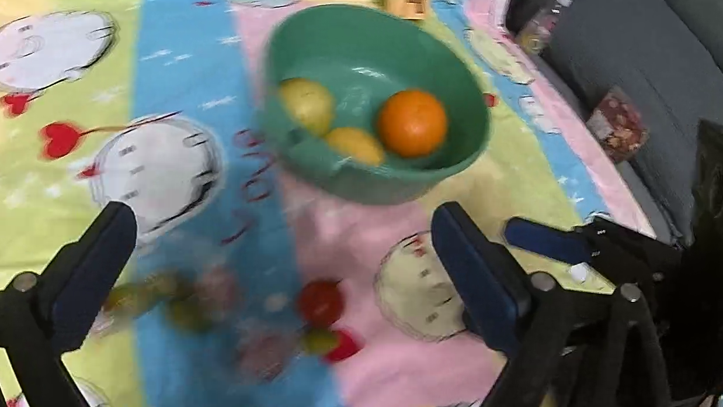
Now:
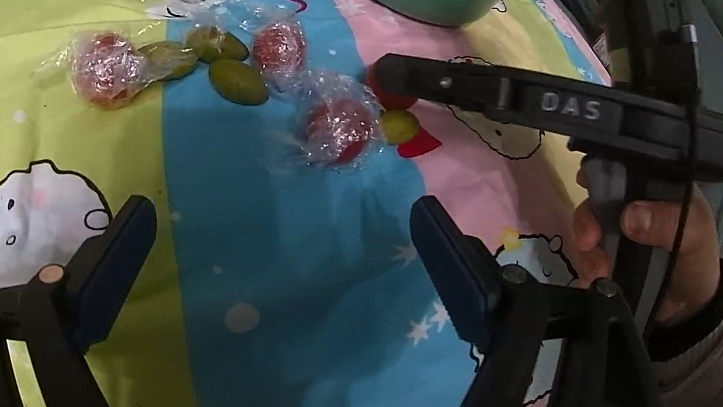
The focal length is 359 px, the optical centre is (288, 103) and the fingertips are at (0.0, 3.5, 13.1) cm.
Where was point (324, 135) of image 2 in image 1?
[247, 371]
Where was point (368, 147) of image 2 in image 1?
[289, 366]
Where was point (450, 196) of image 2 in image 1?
[363, 392]
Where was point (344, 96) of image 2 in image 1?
[270, 333]
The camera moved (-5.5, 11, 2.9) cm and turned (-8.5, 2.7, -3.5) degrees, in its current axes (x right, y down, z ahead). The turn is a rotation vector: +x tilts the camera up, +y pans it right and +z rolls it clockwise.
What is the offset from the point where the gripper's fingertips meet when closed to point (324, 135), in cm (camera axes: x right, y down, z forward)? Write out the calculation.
Same point in image 1: (247, 371)
Lens distortion: too large to triangulate
Estimated depth ~ 15.2 cm
Right of the camera = (x - centre x) * depth / focal length = (324 - 288) * 15.2 / 359 = 1.5 cm
Down from the camera = (y - centre y) * depth / focal length = (135 - 103) * 15.2 / 359 = 1.4 cm
Offset = (right, down, depth) - fingertips = (1.5, 1.4, 15.2) - (0.0, 3.5, 13.1) = (1.5, -2.1, 2.1) cm
Between the fingers? no
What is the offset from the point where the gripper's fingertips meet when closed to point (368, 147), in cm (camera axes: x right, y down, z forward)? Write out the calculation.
Same point in image 1: (289, 366)
Lens distortion: too large to triangulate
Estimated depth ~ 16.2 cm
Right of the camera = (x - centre x) * depth / focal length = (368 - 288) * 16.2 / 359 = 3.6 cm
Down from the camera = (y - centre y) * depth / focal length = (147 - 103) * 16.2 / 359 = 2.0 cm
Offset = (right, down, depth) - fingertips = (3.6, 2.0, 16.2) - (0.0, 3.5, 13.1) = (3.6, -1.5, 3.1) cm
Between the fingers? no
